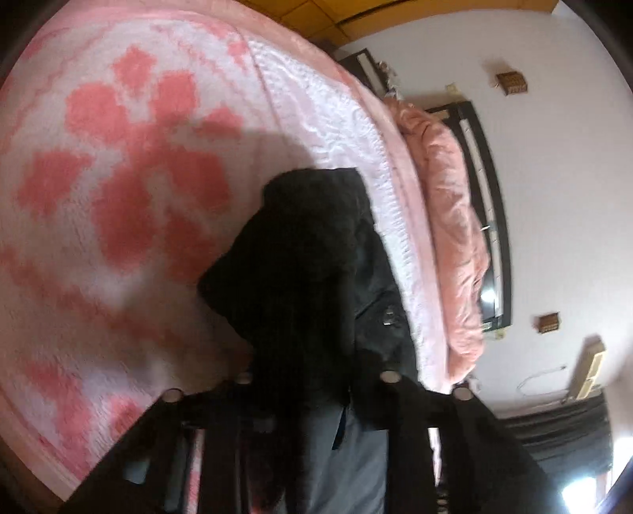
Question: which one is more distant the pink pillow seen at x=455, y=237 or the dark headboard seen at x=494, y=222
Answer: dark headboard

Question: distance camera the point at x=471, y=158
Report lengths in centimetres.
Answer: 146.0

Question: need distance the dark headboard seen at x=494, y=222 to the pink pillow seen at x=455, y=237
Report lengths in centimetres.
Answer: 109.8

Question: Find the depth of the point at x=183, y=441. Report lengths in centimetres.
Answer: 5.0

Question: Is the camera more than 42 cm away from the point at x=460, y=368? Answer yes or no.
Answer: Yes.

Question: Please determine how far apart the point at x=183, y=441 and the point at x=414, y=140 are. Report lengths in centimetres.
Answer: 122.8

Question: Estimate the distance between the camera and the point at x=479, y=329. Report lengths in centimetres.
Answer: 103.1

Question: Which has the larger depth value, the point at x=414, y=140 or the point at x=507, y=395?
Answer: point at x=507, y=395

